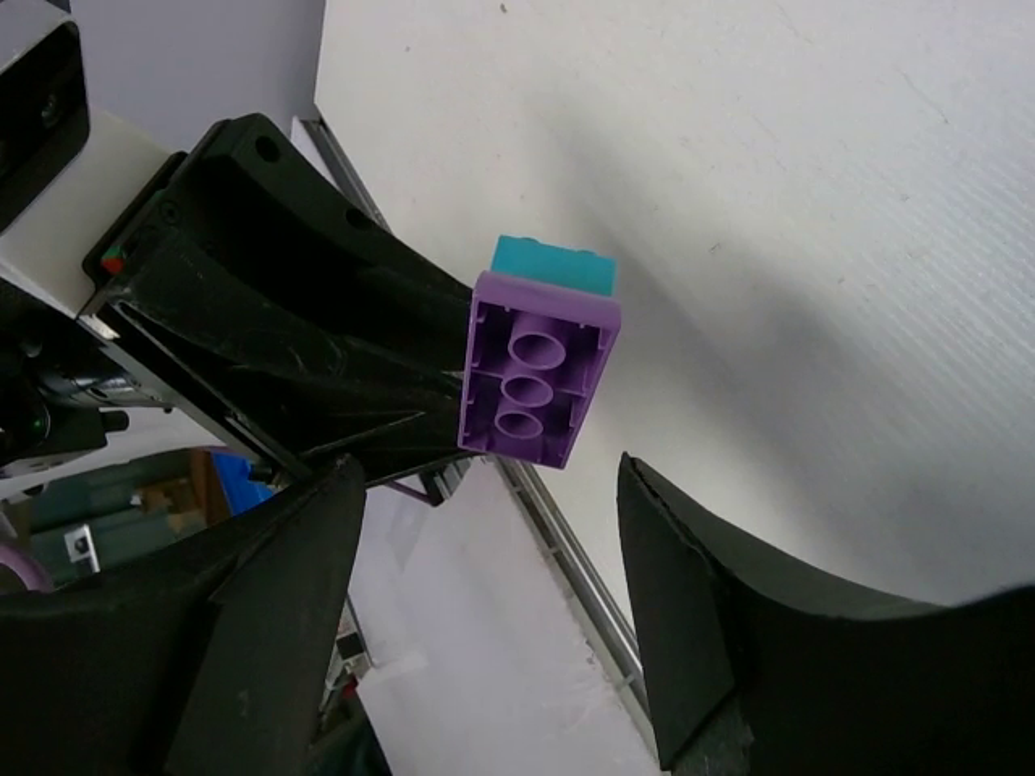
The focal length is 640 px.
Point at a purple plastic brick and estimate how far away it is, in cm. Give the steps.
Pixel: (540, 338)
Endpoints: (468, 358), (596, 384)
Apparent size = √((596 - 468)² + (384 - 358)²) = 131 px
True size ≈ 3.1 cm
Distance = focal length × true size / apparent size = 640 × 3.1 / 131 = 15.1 cm
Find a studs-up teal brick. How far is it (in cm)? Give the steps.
Pixel: (523, 257)
Endpoints: (496, 252), (613, 277)
Apparent size = √((613 - 496)² + (277 - 252)²) = 120 px
True size ≈ 3.0 cm
Distance = focal length × true size / apparent size = 640 × 3.0 / 120 = 16.0 cm
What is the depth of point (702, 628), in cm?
8.4
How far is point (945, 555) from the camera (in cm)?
22.3
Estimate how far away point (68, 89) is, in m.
0.151
